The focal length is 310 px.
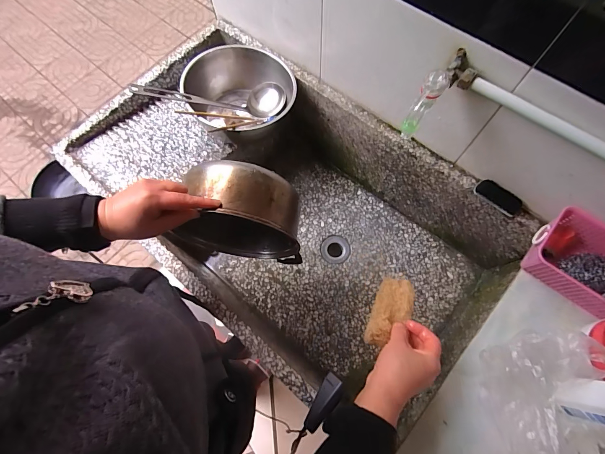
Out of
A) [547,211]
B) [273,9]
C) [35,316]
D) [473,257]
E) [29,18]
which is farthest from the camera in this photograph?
[29,18]

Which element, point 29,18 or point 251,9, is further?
point 29,18

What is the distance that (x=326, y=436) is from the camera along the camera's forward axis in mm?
346

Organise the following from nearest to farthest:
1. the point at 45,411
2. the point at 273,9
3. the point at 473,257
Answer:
the point at 45,411 < the point at 273,9 < the point at 473,257

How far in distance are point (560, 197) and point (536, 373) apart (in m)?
0.284

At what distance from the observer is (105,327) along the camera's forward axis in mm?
205

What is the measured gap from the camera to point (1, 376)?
0.137 meters

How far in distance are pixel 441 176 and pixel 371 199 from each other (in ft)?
0.706

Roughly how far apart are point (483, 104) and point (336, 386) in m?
0.449

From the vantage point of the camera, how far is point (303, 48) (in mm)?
698

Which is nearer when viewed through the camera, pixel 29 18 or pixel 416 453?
pixel 416 453

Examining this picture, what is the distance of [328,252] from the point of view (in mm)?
761

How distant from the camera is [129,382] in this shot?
0.591 ft

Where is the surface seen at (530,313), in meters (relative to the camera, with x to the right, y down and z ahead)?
(0.350, 0.133, 0.486)

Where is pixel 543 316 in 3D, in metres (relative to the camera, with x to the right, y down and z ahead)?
(0.366, 0.136, 0.481)

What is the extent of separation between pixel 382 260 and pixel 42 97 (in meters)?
2.055

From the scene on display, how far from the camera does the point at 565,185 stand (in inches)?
19.05

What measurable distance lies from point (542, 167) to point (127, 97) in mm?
794

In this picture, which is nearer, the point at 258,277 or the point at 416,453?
the point at 416,453

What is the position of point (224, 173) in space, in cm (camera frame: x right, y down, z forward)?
(-10.9, -7.4, 43.4)

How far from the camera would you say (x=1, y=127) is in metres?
1.640

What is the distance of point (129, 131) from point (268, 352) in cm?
55.1

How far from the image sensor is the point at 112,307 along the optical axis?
0.731 feet
